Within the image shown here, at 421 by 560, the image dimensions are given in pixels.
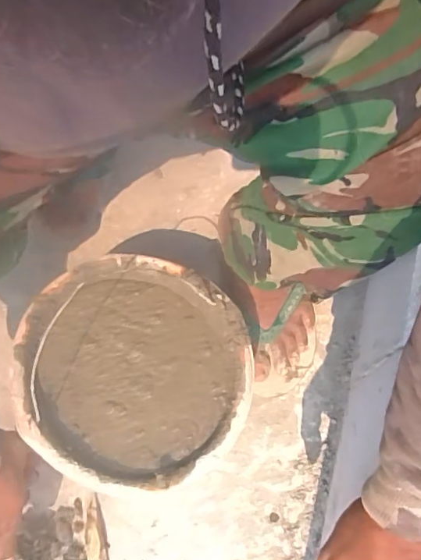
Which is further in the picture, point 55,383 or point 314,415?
point 314,415

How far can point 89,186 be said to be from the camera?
0.785 m

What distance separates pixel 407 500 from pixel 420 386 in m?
0.089

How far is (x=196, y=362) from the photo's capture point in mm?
556

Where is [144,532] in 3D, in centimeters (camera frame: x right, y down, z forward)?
(-8.2, 31.8, 61.4)

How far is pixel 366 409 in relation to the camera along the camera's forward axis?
532 millimetres

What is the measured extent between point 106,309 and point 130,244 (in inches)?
8.62

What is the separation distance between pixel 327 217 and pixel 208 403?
0.227m

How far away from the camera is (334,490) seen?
0.575m

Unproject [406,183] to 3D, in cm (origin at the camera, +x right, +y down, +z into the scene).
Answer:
(13.7, -6.6, 35.3)

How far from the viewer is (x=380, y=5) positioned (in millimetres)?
292

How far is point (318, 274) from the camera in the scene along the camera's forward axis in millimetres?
606

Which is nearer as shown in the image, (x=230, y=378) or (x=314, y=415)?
(x=230, y=378)

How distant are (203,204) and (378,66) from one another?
0.522m

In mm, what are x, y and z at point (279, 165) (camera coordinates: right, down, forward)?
(58, -93, 429)

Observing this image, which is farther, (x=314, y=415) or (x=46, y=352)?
(x=314, y=415)

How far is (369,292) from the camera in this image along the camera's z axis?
0.691 metres

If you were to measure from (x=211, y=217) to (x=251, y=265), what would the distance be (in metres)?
0.174

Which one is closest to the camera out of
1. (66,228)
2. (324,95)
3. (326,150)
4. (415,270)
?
(324,95)

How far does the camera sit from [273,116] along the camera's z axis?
1.218ft

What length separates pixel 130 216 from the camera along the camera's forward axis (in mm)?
800

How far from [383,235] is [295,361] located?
25.4 centimetres

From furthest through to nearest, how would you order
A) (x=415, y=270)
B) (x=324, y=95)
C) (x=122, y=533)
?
(x=122, y=533) → (x=415, y=270) → (x=324, y=95)
